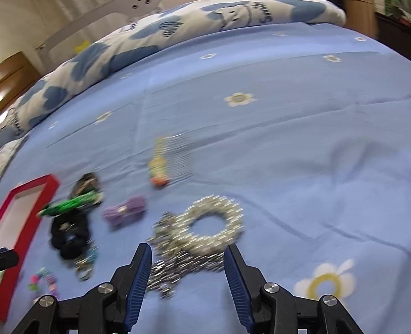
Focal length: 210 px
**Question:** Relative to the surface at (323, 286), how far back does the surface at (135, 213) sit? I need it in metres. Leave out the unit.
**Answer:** 0.105

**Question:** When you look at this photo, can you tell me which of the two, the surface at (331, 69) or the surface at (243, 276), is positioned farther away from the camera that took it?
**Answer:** surface at (331, 69)

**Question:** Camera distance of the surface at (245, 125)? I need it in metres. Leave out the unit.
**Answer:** 0.281

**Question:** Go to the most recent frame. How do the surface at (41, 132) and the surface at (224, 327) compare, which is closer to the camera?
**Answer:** surface at (224, 327)

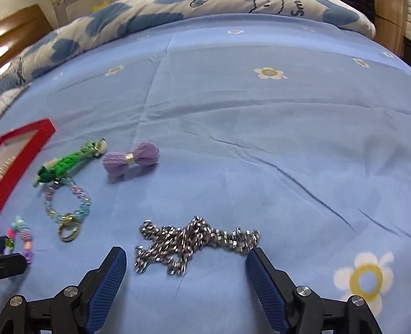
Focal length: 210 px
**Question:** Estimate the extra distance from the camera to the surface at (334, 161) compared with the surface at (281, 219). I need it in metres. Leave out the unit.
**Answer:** 0.031

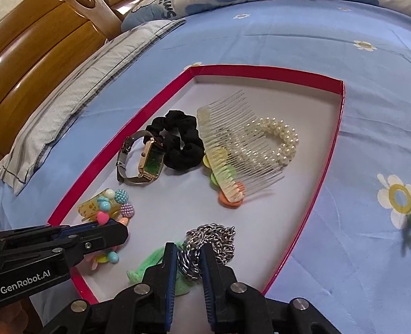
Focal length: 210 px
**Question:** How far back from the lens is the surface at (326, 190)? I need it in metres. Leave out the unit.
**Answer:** 0.134

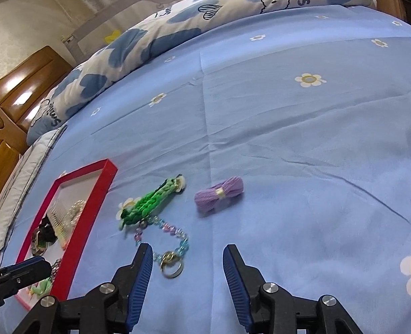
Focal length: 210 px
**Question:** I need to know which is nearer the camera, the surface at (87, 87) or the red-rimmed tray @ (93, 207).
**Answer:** red-rimmed tray @ (93, 207)

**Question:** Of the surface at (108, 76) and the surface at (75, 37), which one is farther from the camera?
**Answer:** surface at (75, 37)

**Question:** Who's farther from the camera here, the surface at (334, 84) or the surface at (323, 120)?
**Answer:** surface at (334, 84)

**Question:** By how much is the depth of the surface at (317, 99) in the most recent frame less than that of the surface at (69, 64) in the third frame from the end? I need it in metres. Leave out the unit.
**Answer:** 0.369

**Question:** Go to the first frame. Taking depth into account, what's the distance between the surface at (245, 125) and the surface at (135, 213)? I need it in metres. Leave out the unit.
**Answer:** 0.184

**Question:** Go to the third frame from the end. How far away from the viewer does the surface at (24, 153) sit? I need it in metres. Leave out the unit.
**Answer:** 0.216

